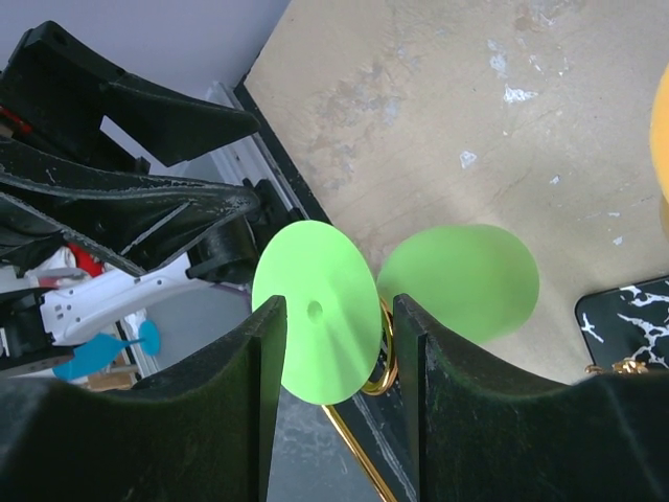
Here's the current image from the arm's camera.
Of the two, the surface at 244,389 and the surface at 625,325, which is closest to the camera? The surface at 244,389
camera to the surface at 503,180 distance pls 38.8 cm
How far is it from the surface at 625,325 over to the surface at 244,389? 33.8 cm
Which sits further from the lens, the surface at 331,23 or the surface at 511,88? The surface at 331,23
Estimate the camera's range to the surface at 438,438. 7.8 cm
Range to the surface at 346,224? 51.4 cm
